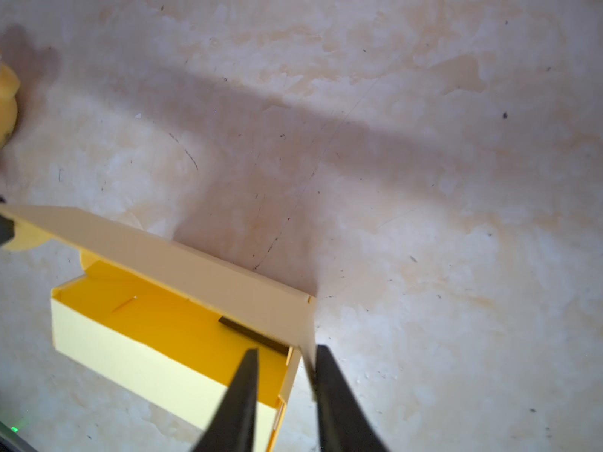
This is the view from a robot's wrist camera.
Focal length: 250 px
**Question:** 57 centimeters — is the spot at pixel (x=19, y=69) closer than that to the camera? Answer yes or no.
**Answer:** yes

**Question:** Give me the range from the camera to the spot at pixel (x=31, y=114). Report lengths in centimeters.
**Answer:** 26.9 centimeters or so.

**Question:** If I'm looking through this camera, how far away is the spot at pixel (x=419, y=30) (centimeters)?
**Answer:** Somewhere near 20.8 centimeters.

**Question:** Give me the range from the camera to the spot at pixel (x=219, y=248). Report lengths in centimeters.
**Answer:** Its depth is about 24.0 centimeters.

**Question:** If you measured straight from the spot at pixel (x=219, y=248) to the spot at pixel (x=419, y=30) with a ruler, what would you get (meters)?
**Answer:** Just about 0.243 meters.

